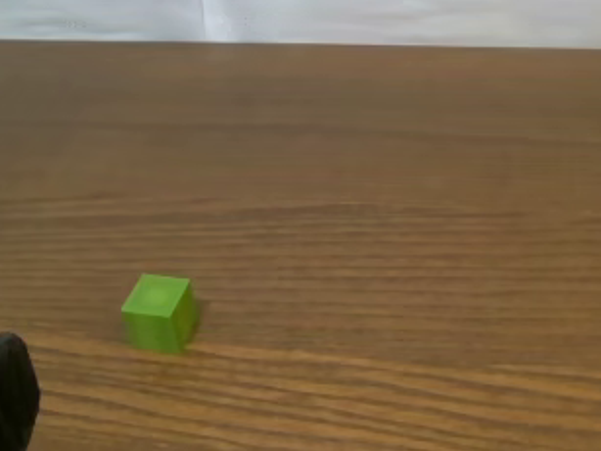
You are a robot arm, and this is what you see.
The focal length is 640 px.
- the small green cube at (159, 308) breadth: 4 cm.
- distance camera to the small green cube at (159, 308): 31 cm.
